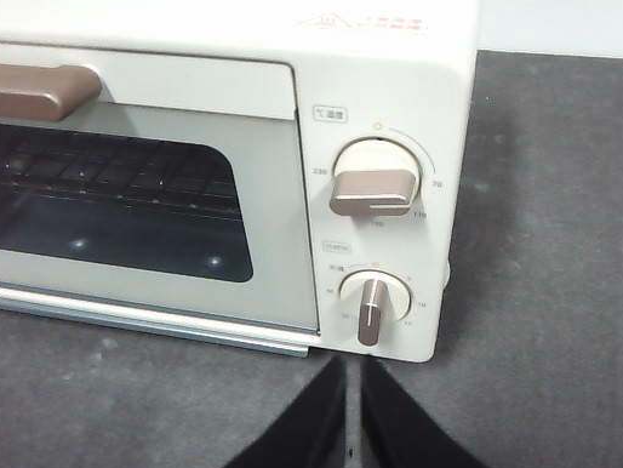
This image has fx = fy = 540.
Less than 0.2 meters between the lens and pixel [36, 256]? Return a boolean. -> false
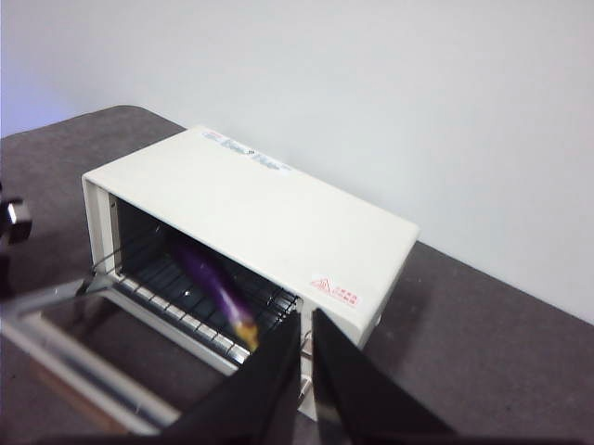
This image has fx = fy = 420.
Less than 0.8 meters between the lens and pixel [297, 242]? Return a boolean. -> true
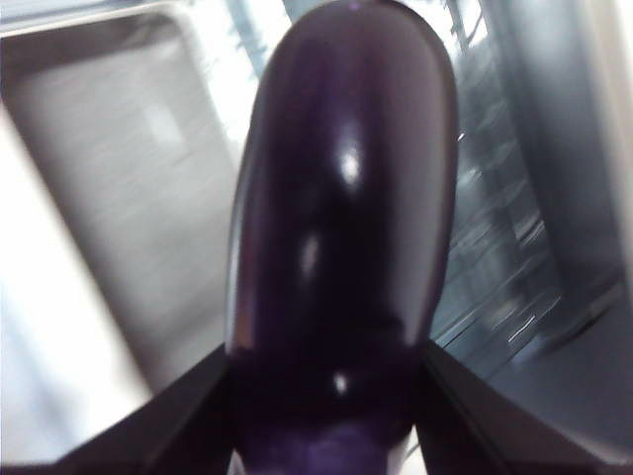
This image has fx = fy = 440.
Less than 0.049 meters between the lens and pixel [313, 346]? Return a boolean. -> false
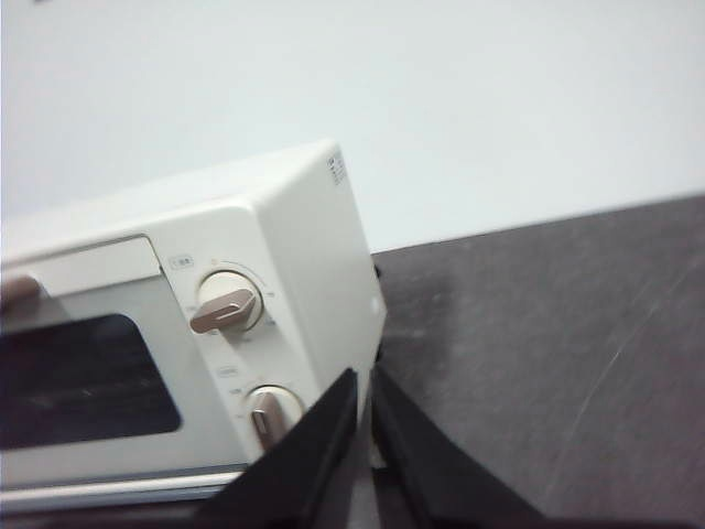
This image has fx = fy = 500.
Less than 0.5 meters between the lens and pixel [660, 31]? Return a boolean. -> false
